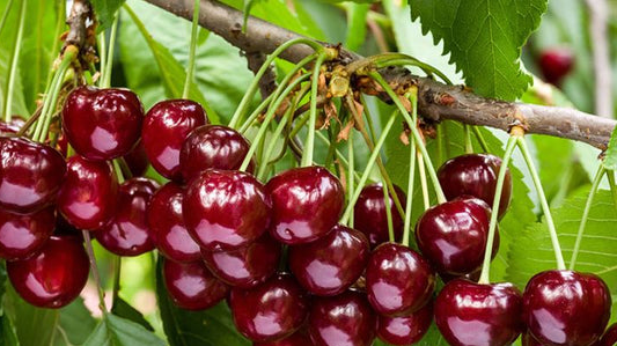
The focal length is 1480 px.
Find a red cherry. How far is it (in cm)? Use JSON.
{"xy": [226, 210], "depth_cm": 40.2}
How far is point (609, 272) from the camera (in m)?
0.47
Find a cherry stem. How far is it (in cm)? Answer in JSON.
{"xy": [496, 211], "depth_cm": 41.8}
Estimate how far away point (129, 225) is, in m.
0.47
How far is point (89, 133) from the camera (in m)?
0.45
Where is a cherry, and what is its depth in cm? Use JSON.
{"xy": [566, 309], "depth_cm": 40.0}
